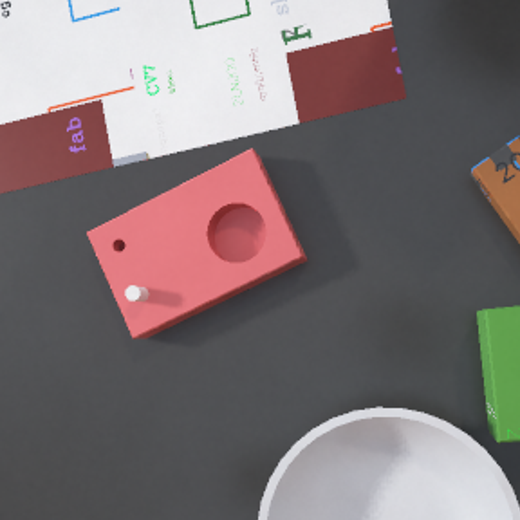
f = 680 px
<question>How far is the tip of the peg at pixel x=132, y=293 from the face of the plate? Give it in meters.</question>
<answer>0.008</answer>
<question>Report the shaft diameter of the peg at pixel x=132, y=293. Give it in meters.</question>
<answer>0.005</answer>
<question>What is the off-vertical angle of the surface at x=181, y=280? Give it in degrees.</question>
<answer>90</answer>
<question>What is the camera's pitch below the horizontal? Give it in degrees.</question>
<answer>77</answer>
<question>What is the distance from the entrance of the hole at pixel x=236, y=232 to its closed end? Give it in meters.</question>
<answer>0.010</answer>
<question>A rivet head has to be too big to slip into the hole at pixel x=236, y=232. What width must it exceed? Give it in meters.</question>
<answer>0.022</answer>
